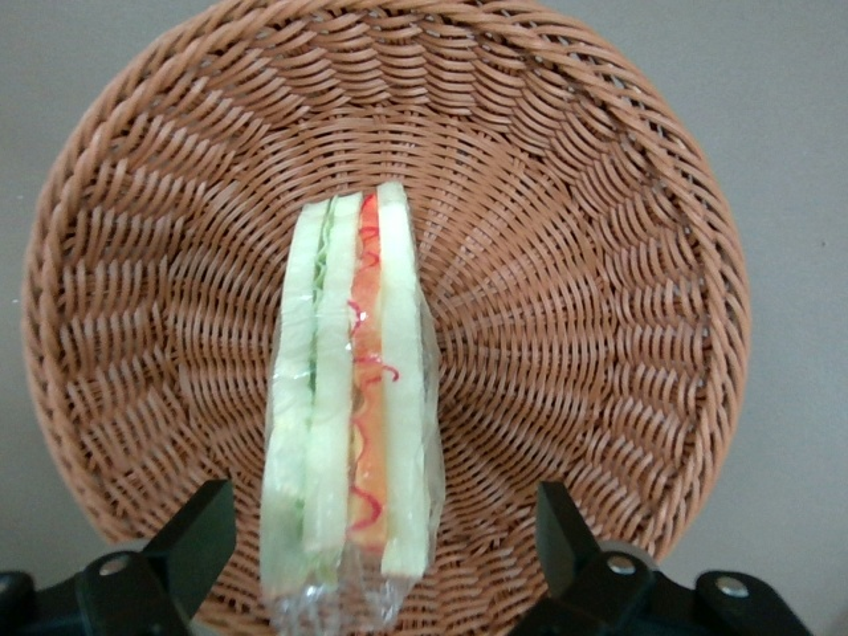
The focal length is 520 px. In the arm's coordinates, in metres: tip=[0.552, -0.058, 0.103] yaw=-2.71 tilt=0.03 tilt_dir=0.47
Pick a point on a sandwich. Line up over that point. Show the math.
Sandwich: at (351, 424)
Going straight down, the gripper lands at: (389, 489)
Offset right in the image ≈ -0.011 m
Offset up in the image ≈ 0.022 m
Image right, in the arm's axes = (cos(yaw), sin(yaw)) = (cos(-2.71), sin(-2.71)) = (-0.908, -0.418)
Image up, in the arm's axes = (-sin(yaw), cos(yaw)) = (0.418, -0.908)
Move = offset right · image right + offset up · image up = -0.011 · (-0.908, -0.418) + 0.022 · (0.418, -0.908) = (0.019, -0.015) m
Goal = tip + move = (0.552, -0.058) + (0.019, -0.015) = (0.571, -0.073) m
Length of the move = √(0.019² + (-0.015)²) = 0.024 m
Lined up already (within 0.02 m)? 0.024 ≥ 0.02, so no
